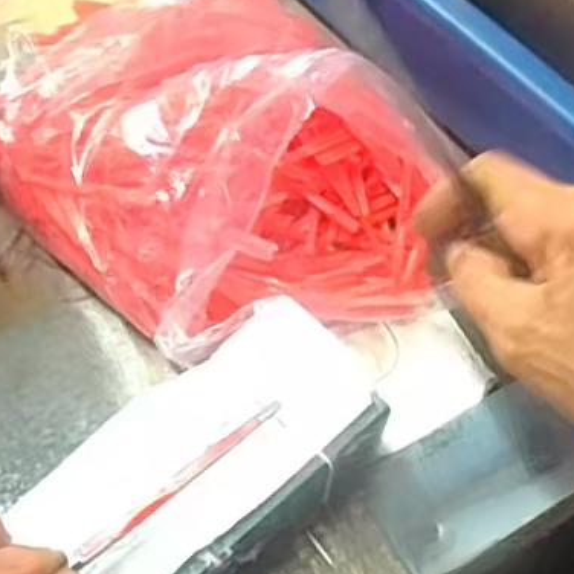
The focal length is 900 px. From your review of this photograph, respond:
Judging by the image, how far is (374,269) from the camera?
0.397m

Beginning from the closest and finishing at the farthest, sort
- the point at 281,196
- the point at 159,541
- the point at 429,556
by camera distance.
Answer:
1. the point at 159,541
2. the point at 429,556
3. the point at 281,196

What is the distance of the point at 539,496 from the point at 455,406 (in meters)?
0.049

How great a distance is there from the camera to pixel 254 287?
37.8 centimetres

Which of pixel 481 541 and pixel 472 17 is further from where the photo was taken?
pixel 472 17

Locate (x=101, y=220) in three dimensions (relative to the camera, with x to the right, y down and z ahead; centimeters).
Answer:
(-7.4, -2.6, 36.4)

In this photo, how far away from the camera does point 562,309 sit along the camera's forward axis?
0.278 metres

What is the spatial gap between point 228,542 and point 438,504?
3.66 inches

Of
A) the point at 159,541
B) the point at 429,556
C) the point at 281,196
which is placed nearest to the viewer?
the point at 159,541

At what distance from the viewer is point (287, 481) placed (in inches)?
12.15

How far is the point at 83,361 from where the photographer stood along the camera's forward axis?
38.0 cm

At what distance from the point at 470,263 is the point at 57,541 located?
164 mm

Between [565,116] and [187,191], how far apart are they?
15.1 centimetres

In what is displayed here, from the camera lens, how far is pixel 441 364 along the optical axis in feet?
1.254

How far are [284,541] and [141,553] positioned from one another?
0.222 ft

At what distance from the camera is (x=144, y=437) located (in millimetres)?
315

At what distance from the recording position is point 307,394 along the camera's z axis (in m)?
0.323

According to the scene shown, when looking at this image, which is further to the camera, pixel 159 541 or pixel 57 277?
pixel 57 277

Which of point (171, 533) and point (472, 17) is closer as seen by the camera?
point (171, 533)

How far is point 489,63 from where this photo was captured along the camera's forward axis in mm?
380

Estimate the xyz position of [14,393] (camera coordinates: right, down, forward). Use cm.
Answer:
(-11.2, 4.4, 37.0)

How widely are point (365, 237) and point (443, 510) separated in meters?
0.127

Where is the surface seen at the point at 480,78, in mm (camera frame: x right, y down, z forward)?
(81, -87, 388)
